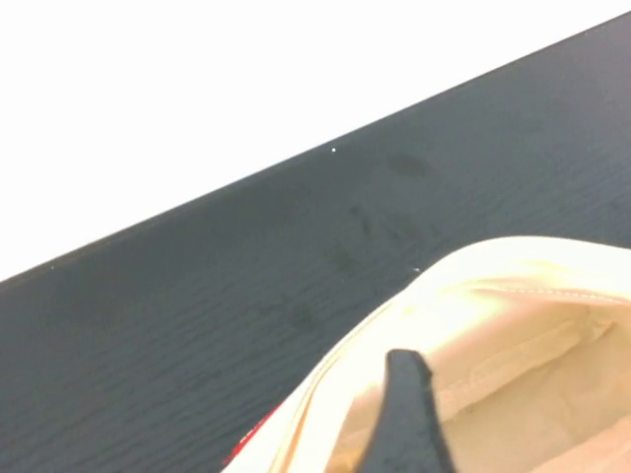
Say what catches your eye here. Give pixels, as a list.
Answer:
- case (522, 395)

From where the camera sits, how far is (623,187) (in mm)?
328

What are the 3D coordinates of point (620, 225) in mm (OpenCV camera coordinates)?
(158, -13, 309)

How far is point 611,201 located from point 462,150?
0.268 feet

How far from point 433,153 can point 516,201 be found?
4.9 cm

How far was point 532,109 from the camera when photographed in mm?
345

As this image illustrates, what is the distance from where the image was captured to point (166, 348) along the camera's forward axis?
9.27 inches

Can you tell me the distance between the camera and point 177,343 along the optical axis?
9.32 inches

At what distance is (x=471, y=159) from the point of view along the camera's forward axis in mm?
318

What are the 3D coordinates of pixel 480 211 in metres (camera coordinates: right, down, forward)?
(0.084, -0.019, 0.298)

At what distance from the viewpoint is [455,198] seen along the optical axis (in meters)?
0.300

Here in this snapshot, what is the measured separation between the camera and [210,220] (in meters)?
0.273

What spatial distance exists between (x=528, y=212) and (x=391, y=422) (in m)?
0.241

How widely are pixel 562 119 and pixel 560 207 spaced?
0.220 feet

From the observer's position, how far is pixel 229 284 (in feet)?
0.838
